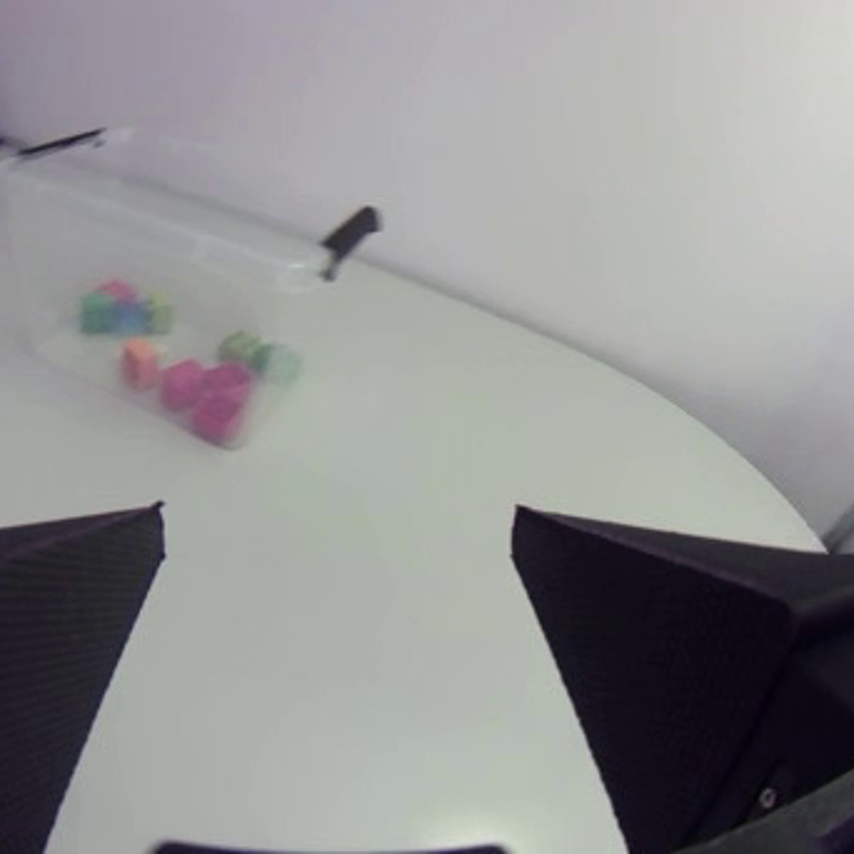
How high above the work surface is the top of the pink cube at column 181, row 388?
about 6.4 cm
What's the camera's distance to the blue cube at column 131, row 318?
about 39.7 cm
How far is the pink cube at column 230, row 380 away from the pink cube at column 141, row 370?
about 8.2 cm
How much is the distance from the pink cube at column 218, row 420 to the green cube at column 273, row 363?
about 7.0 cm
